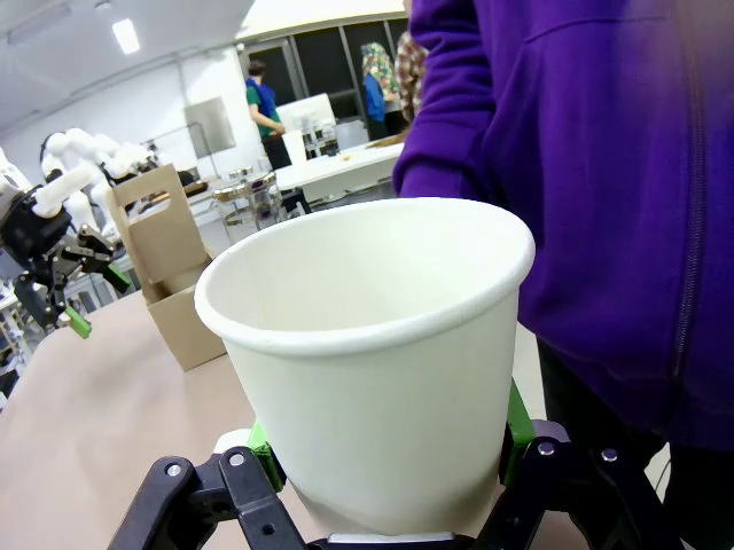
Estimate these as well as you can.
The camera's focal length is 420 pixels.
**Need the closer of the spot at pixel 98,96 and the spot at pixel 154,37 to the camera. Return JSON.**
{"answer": "spot at pixel 154,37"}

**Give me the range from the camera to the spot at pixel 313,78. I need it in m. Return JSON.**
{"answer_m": 5.88}

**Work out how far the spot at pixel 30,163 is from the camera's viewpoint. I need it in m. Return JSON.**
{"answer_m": 4.42}

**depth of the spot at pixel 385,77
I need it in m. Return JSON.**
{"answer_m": 4.00}

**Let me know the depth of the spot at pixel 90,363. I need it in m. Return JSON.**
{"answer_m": 0.53}

